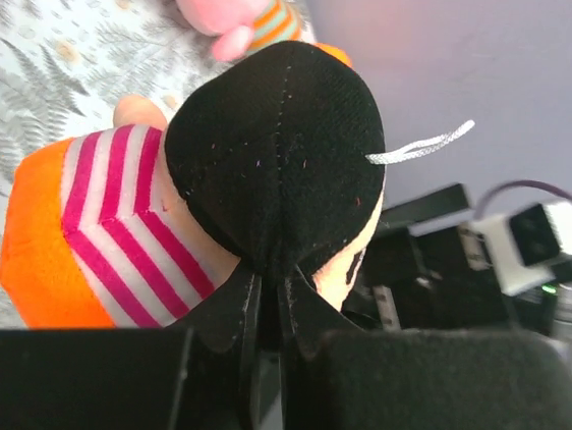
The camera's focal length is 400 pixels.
Prompt: Are the camera and point (113, 217) separated by more than 5 centimeters? (yes/no)
Response: yes

Prompt: For this photo, is point (94, 311) or point (75, 36) closer to the camera?
Response: point (94, 311)

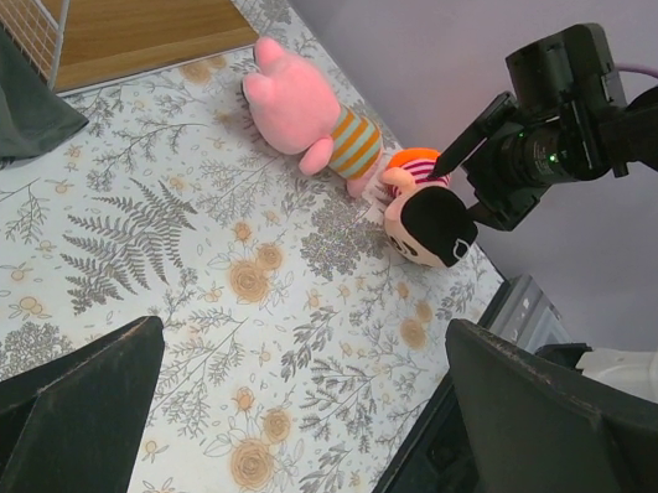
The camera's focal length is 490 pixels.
Prompt: Are the camera and point (455, 294) separated by more than 110 centimeters? (yes/no)
Response: no

Prompt: For this photo, is point (434, 102) or point (15, 56) closer to the camera?
Response: point (15, 56)

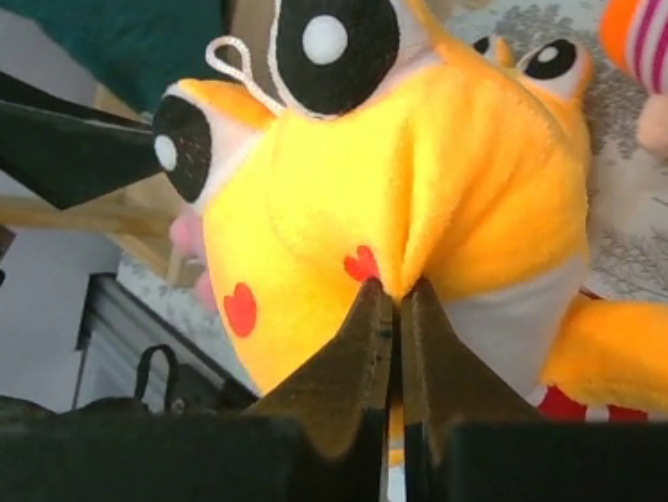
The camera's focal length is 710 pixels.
Prompt: Are the camera and point (622, 6) separated by more than 40 centimeters? (yes/no)
Response: no

Prompt: For this photo, is point (547, 194) or point (590, 47) closer to the camera?
Response: point (547, 194)

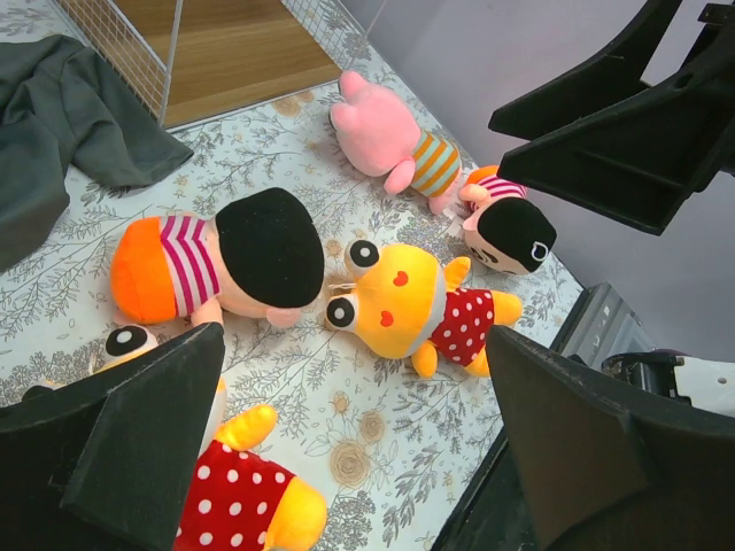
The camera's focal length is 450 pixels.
Prompt: Are the camera and point (505, 514) separated by more than 100 centimeters? (yes/no)
Response: no

Prompt: For this photo, is point (503, 488) or point (564, 124) closer to the camera?
Response: point (564, 124)

